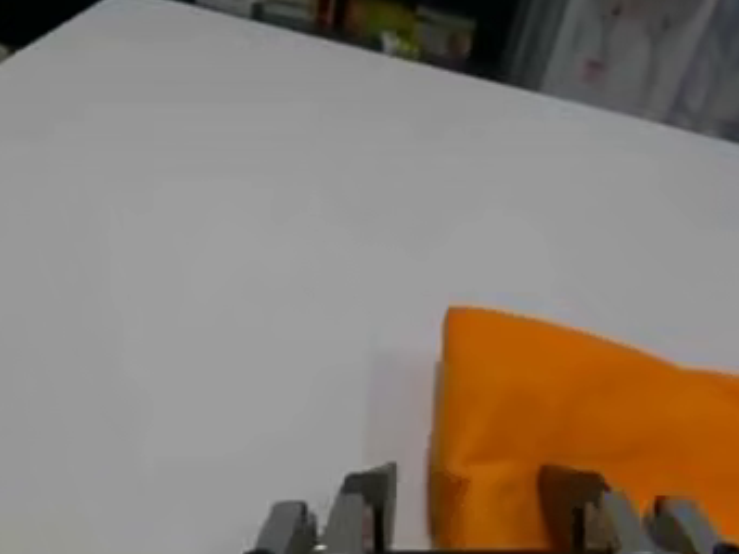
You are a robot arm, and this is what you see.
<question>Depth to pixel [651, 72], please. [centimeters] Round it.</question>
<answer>150 centimeters or so.</answer>
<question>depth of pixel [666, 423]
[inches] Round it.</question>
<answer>Depth: 10 inches.</answer>
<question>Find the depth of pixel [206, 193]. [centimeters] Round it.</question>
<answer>The depth is 37 centimeters.</answer>
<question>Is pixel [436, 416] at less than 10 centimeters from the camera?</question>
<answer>no</answer>
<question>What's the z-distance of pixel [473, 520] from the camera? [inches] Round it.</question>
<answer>Estimated at 9 inches.</answer>
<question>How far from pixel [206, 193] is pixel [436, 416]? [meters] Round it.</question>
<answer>Roughly 0.17 meters.</answer>
